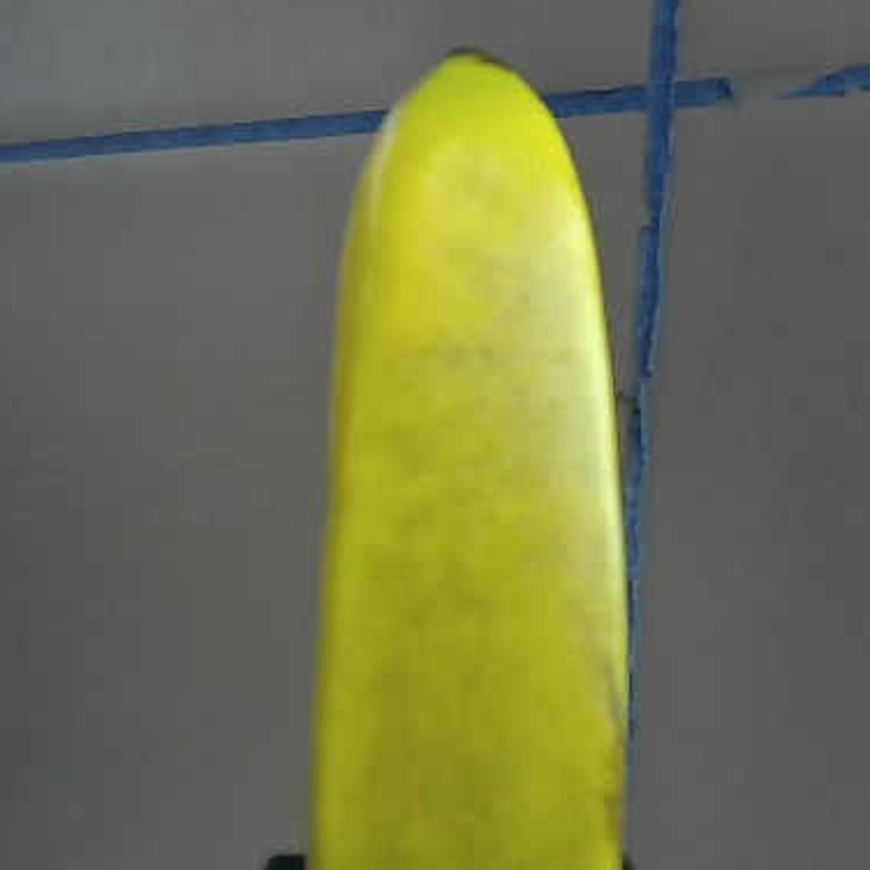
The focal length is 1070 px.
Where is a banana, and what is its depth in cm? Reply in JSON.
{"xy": [470, 692], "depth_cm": 11.2}
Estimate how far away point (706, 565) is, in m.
0.350
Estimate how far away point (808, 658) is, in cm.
33.0
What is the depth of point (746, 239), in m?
0.363
